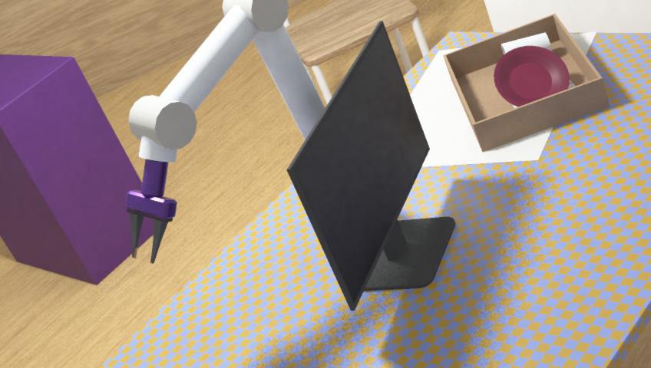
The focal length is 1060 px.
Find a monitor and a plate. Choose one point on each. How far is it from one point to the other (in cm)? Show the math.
Monitor: pixel (369, 179), depth ≈ 205.8 cm
Plate: pixel (530, 74), depth ≈ 250.3 cm
Difference across the image ≈ 46.9 cm
Depth difference = 250.3 - 205.8 = 44.5 cm
Total distance = √(difference across the image² + depth difference²) = √(46.9² + 44.5²) = 64.7 cm
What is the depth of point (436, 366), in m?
1.880
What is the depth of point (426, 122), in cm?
261.9
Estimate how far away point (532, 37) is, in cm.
263.1
